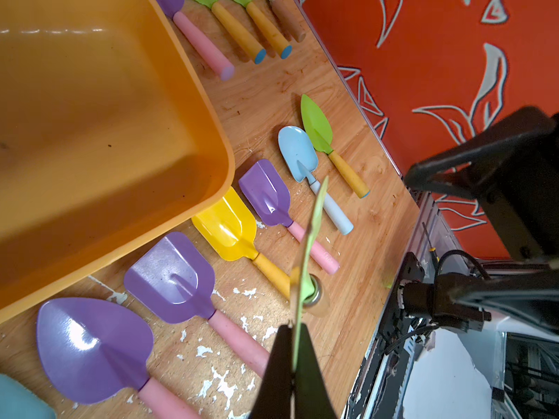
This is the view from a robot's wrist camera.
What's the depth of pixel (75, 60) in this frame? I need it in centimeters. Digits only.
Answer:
26.4
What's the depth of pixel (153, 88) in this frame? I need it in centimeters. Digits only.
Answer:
30.4
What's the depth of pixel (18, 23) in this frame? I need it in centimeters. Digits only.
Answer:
23.3
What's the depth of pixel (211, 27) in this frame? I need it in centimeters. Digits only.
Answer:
36.9
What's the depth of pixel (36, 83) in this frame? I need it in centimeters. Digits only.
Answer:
24.3
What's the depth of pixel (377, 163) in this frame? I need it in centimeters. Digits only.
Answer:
54.3
